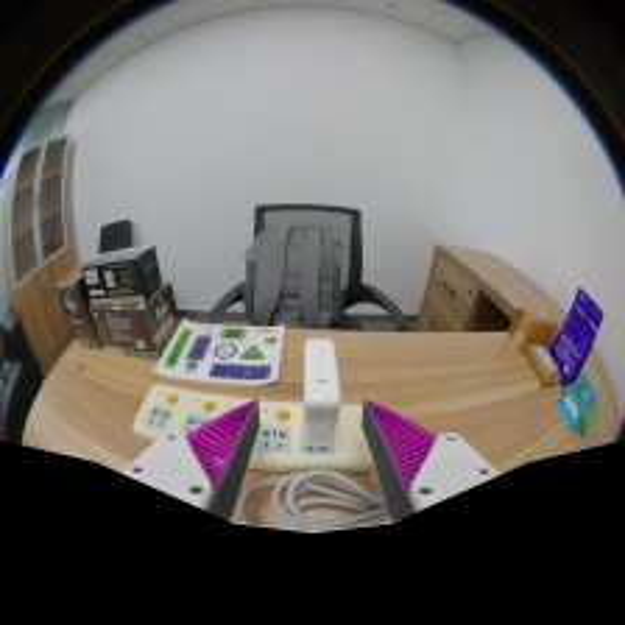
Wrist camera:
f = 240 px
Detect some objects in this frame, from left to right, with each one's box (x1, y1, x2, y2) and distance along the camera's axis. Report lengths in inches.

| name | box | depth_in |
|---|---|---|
| black cardboard box | [84, 246, 162, 304] | 10.4 |
| black cardboard box | [89, 282, 179, 360] | 11.7 |
| white power strip | [134, 385, 374, 472] | 8.6 |
| sticker sheet | [153, 321, 285, 385] | 14.2 |
| black office chair | [209, 204, 407, 332] | 34.8 |
| gray backpack | [243, 226, 343, 329] | 30.1 |
| white power adapter | [301, 340, 340, 449] | 6.9 |
| wooden drawer cabinet | [416, 246, 511, 332] | 35.8 |

